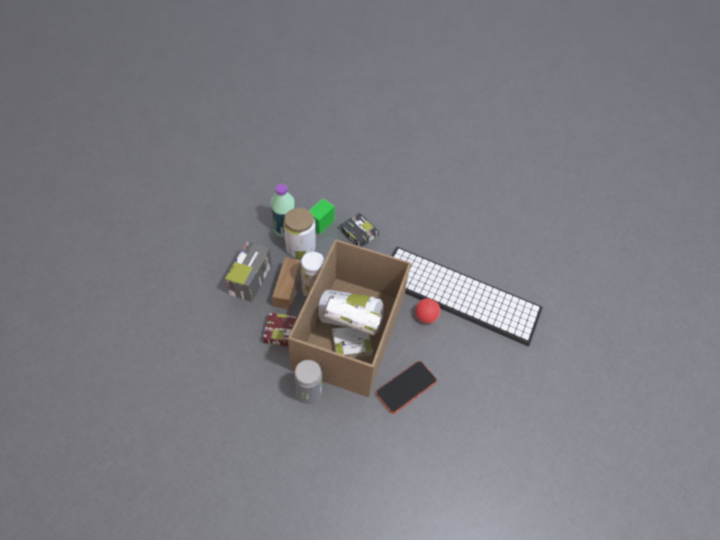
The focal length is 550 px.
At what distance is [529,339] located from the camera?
1.43 metres

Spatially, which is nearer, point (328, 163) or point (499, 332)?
point (499, 332)

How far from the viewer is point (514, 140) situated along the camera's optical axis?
1.89 m

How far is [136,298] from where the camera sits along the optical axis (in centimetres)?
145.3

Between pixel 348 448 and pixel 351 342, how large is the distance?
0.845 feet

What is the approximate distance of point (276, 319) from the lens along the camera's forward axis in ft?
4.61

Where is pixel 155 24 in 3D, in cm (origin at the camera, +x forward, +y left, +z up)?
(217.1, 80.8, 96.7)

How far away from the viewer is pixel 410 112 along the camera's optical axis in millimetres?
1944

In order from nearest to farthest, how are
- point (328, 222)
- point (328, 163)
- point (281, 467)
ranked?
point (281, 467) < point (328, 222) < point (328, 163)

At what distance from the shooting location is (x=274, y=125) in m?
1.87

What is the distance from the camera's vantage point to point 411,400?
132.5 centimetres

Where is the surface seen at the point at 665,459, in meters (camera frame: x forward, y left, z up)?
(1.279, -0.710, -0.440)

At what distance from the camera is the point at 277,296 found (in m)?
1.42

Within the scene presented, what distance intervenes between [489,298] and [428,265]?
18.7 centimetres

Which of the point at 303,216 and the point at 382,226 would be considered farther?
the point at 382,226

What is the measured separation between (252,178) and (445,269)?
0.67 meters

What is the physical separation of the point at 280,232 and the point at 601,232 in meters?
0.97

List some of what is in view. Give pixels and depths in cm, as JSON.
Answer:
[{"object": "box", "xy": [359, 230], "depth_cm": 158.8}, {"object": "block", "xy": [286, 283], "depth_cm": 144.3}, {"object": "keyboard", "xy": [471, 298], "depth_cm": 148.8}, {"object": "phone", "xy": [406, 387], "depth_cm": 133.9}]
